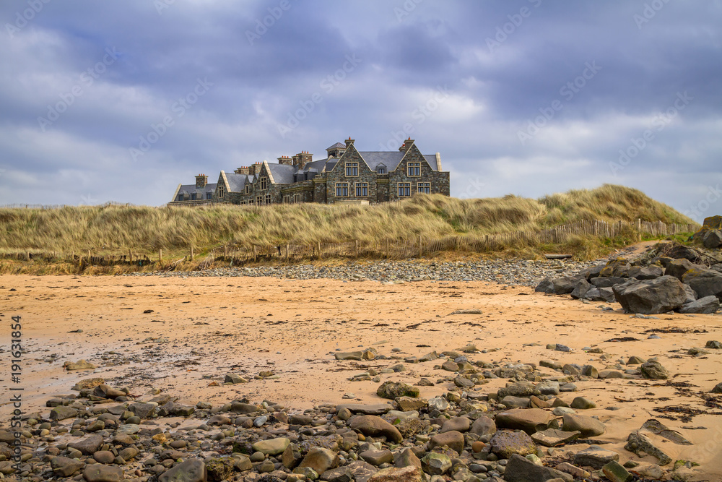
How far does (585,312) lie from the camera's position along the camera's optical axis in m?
8.78

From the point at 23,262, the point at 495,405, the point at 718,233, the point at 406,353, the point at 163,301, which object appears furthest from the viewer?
the point at 23,262

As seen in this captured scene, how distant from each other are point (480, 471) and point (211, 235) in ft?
76.3

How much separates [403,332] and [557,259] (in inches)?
486

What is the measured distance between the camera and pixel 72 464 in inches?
124

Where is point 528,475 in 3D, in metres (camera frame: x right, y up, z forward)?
(0.99, -1.38, 2.84)

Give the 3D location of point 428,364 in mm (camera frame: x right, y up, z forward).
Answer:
(767, -1402, 5465)

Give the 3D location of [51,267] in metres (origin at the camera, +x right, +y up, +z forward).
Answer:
(-13.37, -1.15, 20.80)

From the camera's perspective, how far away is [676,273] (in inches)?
396

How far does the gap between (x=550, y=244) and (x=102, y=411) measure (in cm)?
1807

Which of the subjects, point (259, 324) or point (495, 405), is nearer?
point (495, 405)

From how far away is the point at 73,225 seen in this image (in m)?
25.7

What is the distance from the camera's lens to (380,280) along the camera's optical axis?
1516 centimetres

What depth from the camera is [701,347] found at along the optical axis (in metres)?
5.84

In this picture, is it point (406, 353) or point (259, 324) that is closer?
point (406, 353)

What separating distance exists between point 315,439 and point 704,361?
168 inches

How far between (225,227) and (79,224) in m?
8.07

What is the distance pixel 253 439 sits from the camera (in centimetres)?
350

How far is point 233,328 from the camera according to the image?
26.6 ft

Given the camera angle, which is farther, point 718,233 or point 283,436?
point 718,233

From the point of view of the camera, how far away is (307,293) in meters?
12.6

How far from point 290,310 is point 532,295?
5.73 meters

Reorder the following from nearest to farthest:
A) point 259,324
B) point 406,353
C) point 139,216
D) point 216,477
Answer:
point 216,477
point 406,353
point 259,324
point 139,216
